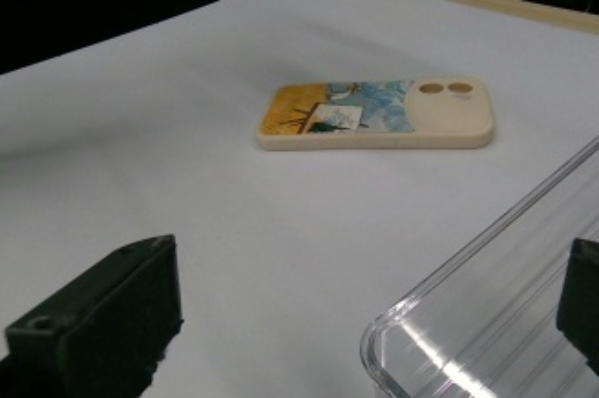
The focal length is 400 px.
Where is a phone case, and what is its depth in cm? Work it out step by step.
Location: (409, 114)
Opposite edges: (261, 121), (492, 111)
Size in the image = √((492 - 261)² + (121 - 111)²) = 231 px
Real size ≈ 16.6 cm
Distance = focal length × real size / size in the image = 400 × 16.6 / 231 = 28.7 cm
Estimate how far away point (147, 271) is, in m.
0.074
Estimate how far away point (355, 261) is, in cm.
21.1
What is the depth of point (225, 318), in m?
0.199
